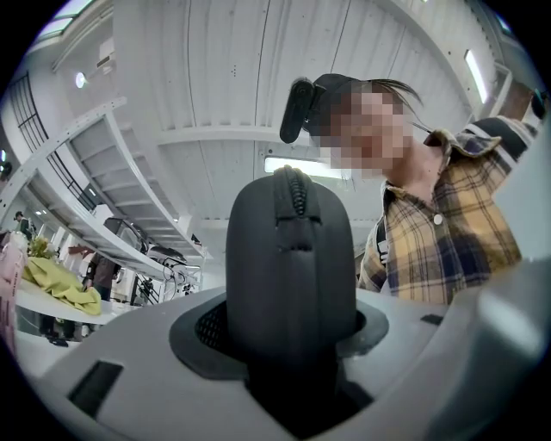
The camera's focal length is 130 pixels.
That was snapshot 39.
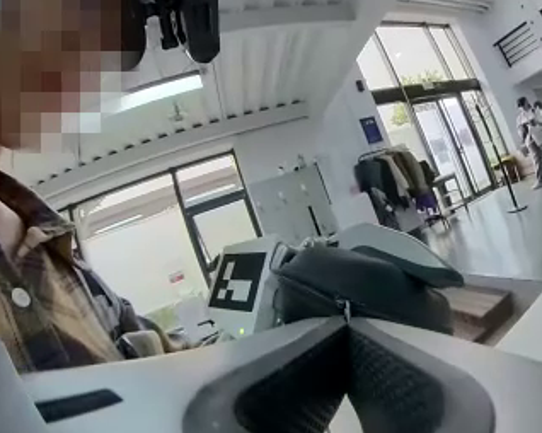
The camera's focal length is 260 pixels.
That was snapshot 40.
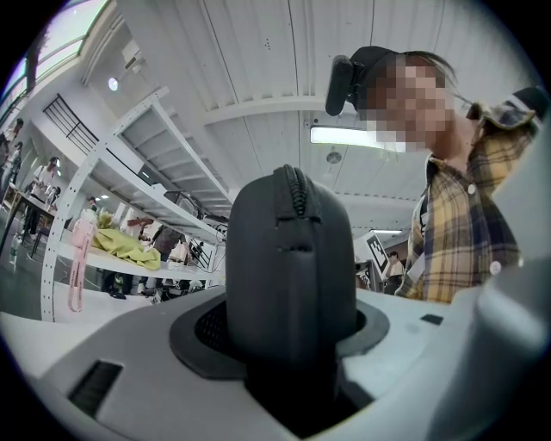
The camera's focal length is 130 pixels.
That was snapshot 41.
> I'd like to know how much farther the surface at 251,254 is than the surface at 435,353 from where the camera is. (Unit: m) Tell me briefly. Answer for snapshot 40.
The surface at 251,254 sits 0.18 m further back.
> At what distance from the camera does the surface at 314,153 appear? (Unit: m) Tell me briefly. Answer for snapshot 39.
Its depth is about 1.73 m.
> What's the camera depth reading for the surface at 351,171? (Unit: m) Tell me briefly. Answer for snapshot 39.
Maybe 1.90 m.
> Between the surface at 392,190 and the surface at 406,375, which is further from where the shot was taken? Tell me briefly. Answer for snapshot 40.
The surface at 392,190 is farther.
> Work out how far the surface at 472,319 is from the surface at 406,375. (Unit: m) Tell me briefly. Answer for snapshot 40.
Looks like 1.87 m.
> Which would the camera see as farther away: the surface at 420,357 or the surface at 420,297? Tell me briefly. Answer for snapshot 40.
The farther one is the surface at 420,297.
